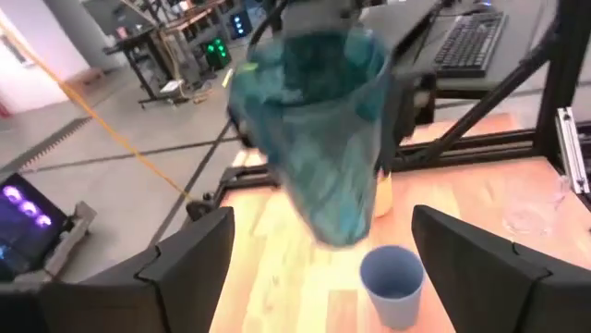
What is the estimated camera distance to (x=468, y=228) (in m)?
0.08

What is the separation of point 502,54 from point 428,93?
78.2 centimetres

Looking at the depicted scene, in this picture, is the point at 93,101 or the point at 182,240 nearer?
the point at 182,240

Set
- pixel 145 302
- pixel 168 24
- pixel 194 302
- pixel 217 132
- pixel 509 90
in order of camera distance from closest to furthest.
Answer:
1. pixel 145 302
2. pixel 194 302
3. pixel 509 90
4. pixel 217 132
5. pixel 168 24

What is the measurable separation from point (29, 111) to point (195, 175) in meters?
5.09

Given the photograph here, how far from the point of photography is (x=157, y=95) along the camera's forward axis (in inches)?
173.22

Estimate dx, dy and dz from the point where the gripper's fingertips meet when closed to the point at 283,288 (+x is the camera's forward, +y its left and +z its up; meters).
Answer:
(0.416, 0.034, -0.191)

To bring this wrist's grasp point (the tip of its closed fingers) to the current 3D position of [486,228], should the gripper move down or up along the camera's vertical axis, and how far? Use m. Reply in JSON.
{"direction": "down", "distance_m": 0.084}

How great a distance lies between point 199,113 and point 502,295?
13.017 feet

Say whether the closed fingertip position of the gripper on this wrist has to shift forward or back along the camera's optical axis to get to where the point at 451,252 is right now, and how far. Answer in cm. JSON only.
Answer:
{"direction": "back", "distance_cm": 2.6}

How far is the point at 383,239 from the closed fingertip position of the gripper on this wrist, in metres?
0.48

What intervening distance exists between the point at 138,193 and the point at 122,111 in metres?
2.71

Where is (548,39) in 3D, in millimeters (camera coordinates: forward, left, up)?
(479, -406, 210)

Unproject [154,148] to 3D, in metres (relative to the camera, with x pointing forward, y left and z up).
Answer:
(3.287, 1.578, 0.225)

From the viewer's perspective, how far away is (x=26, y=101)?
17.203 ft

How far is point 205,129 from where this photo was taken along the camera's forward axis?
3312mm

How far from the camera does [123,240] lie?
2149 millimetres

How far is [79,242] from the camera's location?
7.451 ft

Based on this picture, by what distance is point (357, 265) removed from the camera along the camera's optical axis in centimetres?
52.1

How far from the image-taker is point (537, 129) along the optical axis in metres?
0.58

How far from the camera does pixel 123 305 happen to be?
1.93 inches

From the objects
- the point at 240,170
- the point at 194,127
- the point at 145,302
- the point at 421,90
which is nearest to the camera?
the point at 145,302

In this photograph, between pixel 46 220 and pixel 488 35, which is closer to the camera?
pixel 488 35

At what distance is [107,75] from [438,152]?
6.89 metres

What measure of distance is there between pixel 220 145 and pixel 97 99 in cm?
395.3

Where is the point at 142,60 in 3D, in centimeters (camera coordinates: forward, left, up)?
(450.1, 235.1, 164.2)

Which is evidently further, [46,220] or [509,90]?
[46,220]
